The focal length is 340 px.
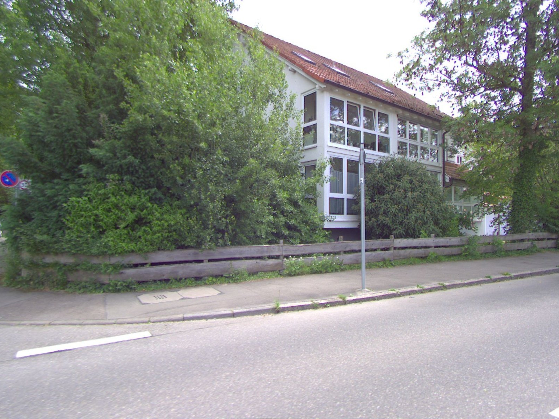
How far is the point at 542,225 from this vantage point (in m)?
16.4

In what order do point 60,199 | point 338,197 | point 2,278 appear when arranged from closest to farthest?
point 60,199 < point 2,278 < point 338,197

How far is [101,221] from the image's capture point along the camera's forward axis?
278 inches

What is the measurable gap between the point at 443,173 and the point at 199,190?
49.5ft

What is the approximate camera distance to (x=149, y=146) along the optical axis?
761 cm

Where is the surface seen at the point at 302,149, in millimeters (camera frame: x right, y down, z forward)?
(931, -2312, 13989)

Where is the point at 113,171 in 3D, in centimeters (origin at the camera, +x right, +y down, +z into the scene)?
(-343, -75, 697)

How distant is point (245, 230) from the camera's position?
889 centimetres

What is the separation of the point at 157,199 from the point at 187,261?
149cm

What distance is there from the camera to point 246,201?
8.83 meters

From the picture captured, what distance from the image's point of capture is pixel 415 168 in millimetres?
13148

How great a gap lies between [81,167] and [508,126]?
15.4 metres

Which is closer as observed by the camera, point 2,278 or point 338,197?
point 2,278

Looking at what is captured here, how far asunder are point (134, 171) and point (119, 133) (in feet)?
2.61

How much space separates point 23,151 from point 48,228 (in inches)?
66.2

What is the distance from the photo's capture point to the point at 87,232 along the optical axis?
22.9 ft

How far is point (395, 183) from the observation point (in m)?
13.1

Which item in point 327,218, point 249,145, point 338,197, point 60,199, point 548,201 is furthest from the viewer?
point 548,201

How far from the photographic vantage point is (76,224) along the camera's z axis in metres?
7.05

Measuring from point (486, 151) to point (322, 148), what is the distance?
9798 mm

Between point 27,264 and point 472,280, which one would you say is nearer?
point 27,264

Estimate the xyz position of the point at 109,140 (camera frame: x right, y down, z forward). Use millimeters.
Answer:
(-3589, -1396, 7141)
